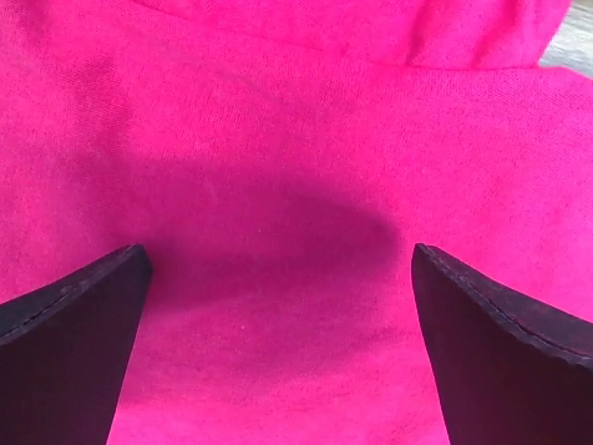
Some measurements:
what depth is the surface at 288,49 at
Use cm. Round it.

14cm

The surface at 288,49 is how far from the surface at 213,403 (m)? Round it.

0.12m

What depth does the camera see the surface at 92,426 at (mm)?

114mm

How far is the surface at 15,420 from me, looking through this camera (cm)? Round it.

8cm

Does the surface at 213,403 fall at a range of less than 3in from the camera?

no

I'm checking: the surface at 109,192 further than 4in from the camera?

yes

